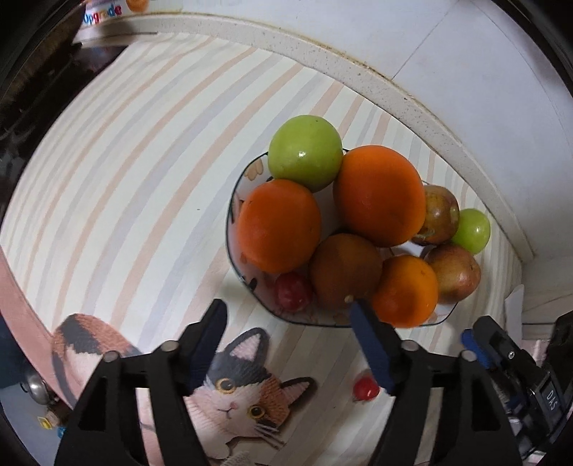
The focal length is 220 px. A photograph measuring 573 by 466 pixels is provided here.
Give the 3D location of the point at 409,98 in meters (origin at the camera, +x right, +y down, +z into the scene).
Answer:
(0.169, -0.201, 0.222)

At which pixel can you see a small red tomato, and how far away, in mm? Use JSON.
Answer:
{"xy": [293, 291], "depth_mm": 147}

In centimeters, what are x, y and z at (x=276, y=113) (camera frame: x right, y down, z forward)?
(-1.3, -14.7, 21.6)

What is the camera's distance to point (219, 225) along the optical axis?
7.18 inches

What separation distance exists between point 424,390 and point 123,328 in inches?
8.56

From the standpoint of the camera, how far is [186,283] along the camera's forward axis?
16.8cm

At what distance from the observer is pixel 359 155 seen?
144 millimetres

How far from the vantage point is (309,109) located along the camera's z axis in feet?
0.75

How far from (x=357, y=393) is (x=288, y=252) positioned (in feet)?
0.55

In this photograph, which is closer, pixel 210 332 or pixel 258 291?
pixel 210 332

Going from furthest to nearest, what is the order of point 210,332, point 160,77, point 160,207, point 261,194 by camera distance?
1. point 160,77
2. point 160,207
3. point 261,194
4. point 210,332

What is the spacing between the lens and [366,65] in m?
0.21

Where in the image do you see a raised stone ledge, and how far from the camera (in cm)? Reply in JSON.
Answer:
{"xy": [358, 77], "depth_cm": 23.0}

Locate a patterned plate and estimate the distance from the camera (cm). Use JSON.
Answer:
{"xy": [235, 201], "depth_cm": 16.0}

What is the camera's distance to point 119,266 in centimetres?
15.5

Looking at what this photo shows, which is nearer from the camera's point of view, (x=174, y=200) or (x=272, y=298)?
(x=272, y=298)

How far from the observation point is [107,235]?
15.6 cm

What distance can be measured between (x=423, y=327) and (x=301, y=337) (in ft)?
0.50

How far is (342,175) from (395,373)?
13.0 centimetres

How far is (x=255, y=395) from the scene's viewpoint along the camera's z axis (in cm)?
16.1
